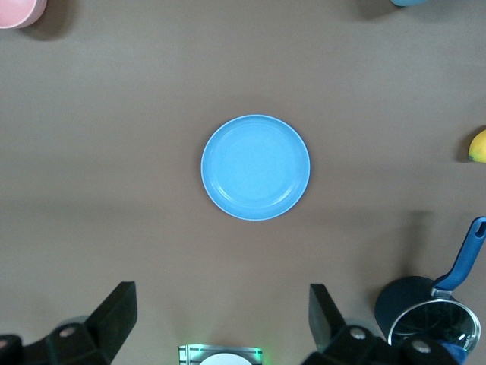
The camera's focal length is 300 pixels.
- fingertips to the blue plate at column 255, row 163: 400 mm.
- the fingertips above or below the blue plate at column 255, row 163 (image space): Below.
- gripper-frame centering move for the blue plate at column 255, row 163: 34 mm to the right, 51 mm up.
